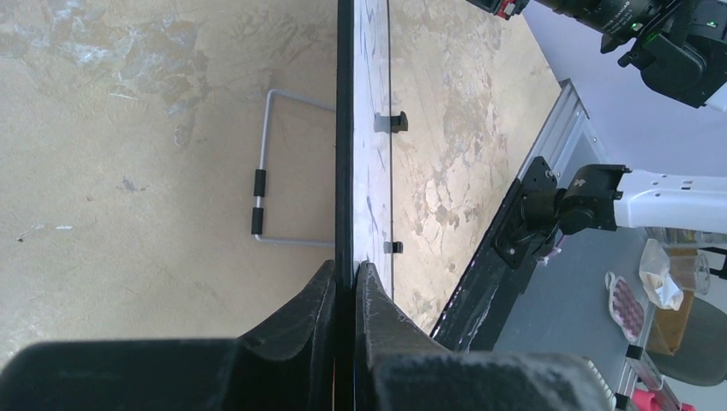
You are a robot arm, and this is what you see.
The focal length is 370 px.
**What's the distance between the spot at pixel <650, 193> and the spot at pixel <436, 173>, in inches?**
10.2 inches.

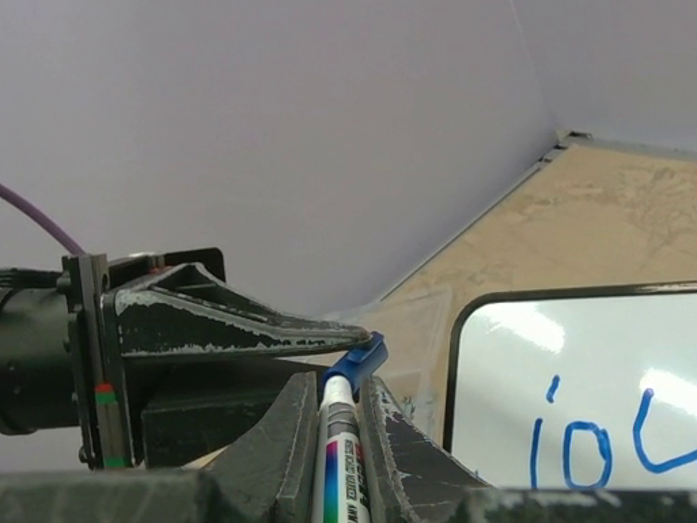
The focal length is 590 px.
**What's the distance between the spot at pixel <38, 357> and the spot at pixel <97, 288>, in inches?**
1.6 inches.

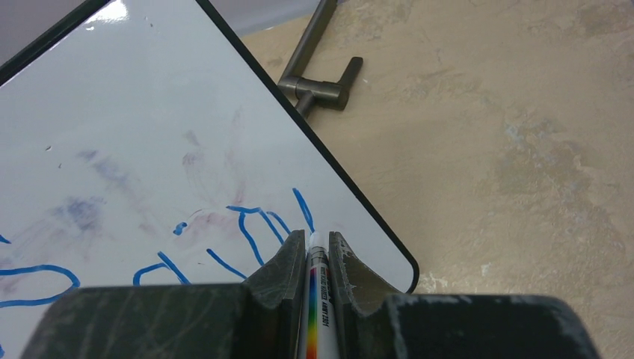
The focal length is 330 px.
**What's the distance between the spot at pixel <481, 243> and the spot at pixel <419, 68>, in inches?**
8.1 inches.

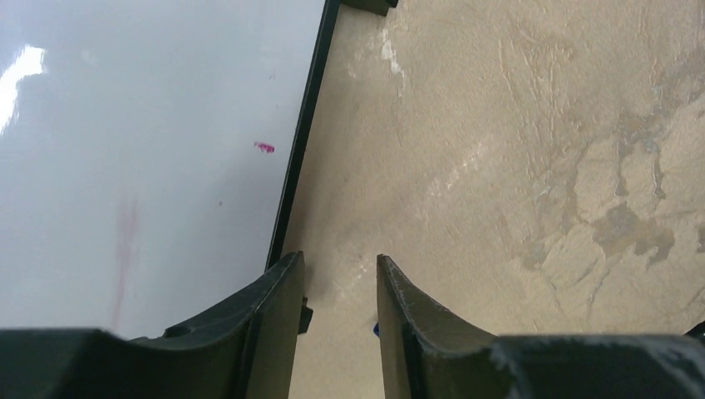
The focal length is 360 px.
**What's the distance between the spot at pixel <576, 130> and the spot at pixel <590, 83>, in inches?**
0.9 inches.

